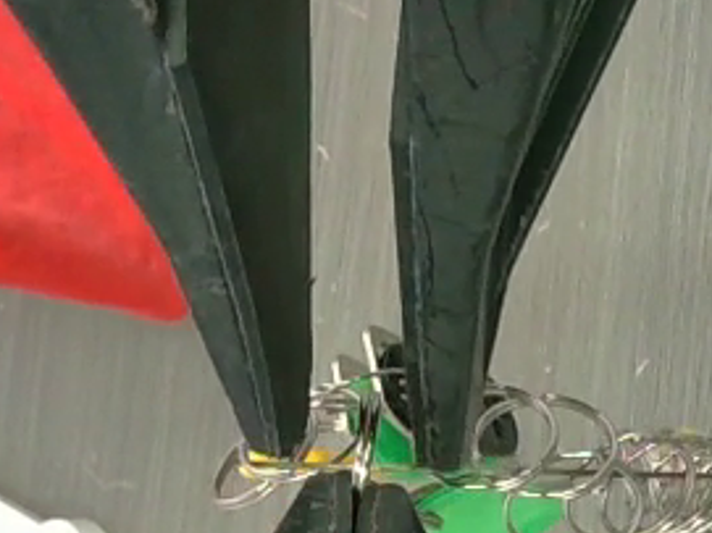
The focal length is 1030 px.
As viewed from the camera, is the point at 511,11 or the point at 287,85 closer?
the point at 511,11

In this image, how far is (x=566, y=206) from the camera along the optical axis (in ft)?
1.816

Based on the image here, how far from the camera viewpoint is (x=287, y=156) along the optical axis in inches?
5.44

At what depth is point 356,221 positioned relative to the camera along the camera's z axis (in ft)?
2.055

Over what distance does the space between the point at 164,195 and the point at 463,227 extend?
1.30 inches

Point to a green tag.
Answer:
(455,521)

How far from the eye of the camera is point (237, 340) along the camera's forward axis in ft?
0.415

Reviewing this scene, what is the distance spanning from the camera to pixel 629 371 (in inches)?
20.23

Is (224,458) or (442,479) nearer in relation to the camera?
(442,479)

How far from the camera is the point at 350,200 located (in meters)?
0.632

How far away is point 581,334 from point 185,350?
0.274 m

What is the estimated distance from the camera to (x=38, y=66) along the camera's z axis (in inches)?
21.19

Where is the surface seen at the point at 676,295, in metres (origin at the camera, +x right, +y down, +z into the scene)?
(0.159, 0.015, 0.511)

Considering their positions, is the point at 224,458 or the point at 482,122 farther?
the point at 224,458

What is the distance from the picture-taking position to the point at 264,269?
127 millimetres

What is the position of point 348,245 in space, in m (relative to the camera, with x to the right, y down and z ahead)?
(-0.005, -0.011, 0.626)

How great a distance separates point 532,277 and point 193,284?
449mm

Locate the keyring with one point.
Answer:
[264, 468]

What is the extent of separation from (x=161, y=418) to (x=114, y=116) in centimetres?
59.0
